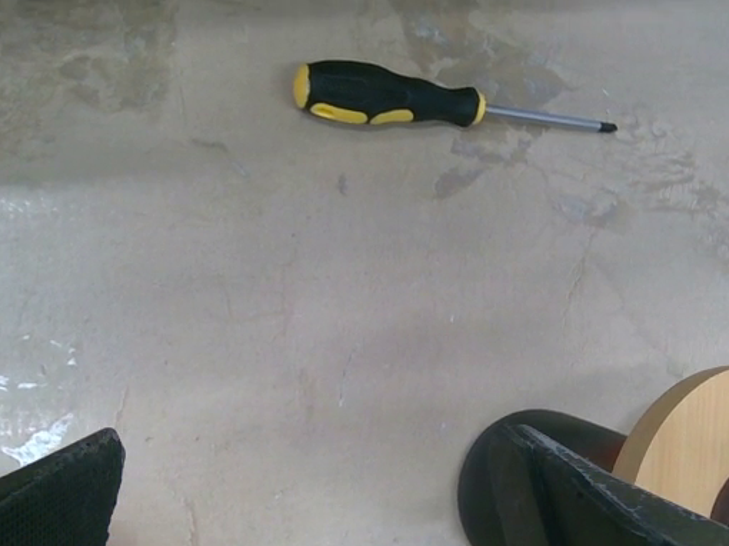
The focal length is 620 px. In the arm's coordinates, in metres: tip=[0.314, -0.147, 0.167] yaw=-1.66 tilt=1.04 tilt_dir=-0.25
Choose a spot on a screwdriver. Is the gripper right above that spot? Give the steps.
Screwdriver: pixel (346, 90)
Going straight down, the gripper lands at: (245, 440)
Offset right in the picture ≈ 0.040 m
Offset up in the picture ≈ 0.168 m
Picture right, in the arm's axes = (cos(yaw), sin(yaw)) = (cos(-1.66), sin(-1.66)) = (-0.089, -0.996)
Picture up, in the arm's axes = (-sin(yaw), cos(yaw)) = (0.996, -0.089)
Move = offset right * picture right + offset up * picture up = 0.040 * (-0.089, -0.996) + 0.168 * (0.996, -0.089) = (0.164, -0.055) m
New position = tip + move = (0.314, -0.147) + (0.164, -0.055) = (0.478, -0.202) m
Distance to move = sqrt(0.164^2 + (-0.055)^2) = 0.173 m
Lined up (within 0.02 m)? 0.173 >= 0.02, so no
